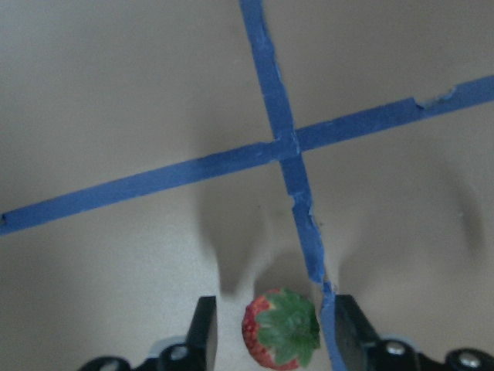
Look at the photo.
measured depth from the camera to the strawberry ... 14 centimeters.
